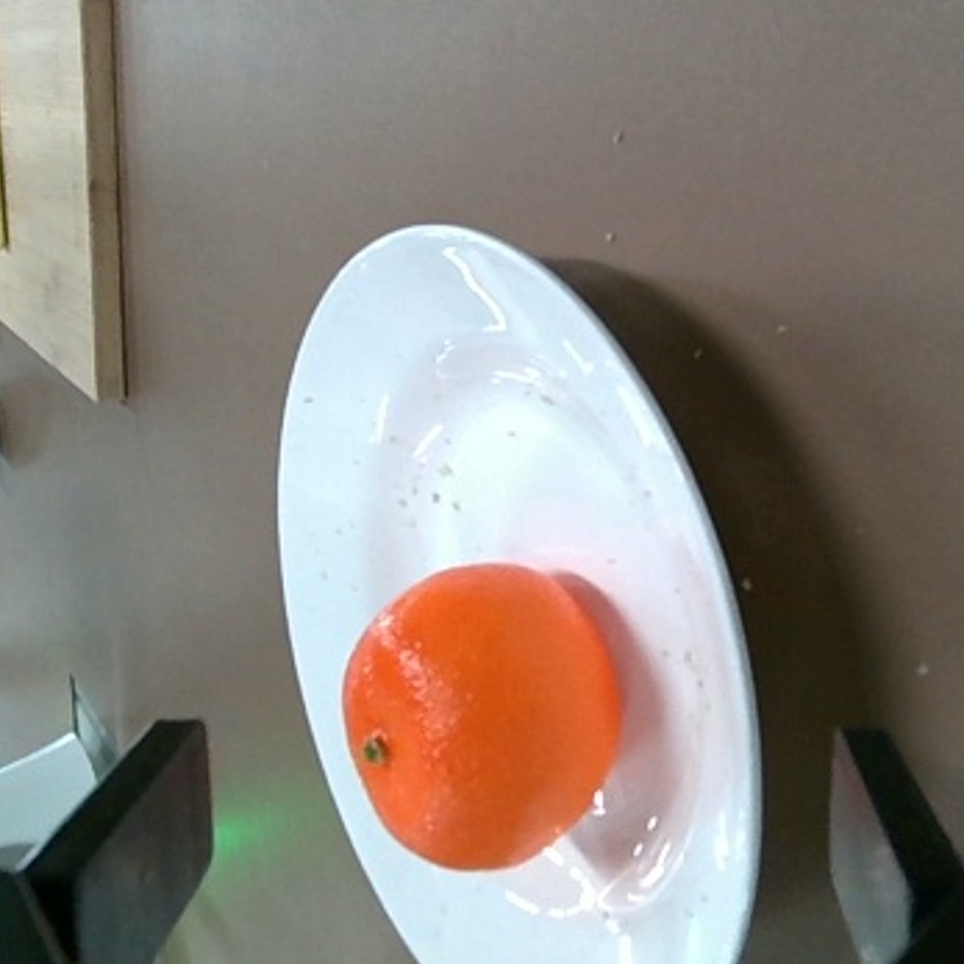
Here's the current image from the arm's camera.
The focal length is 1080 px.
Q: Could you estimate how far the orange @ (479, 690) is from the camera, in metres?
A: 0.254 meters.
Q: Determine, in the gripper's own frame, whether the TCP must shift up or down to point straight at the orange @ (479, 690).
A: Down.
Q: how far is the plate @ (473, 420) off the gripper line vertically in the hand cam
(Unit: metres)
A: Up: 0.024 meters.
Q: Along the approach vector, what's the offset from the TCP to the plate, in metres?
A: 0.164 meters.
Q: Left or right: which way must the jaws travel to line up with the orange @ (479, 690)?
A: Left.
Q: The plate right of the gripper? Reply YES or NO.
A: NO.
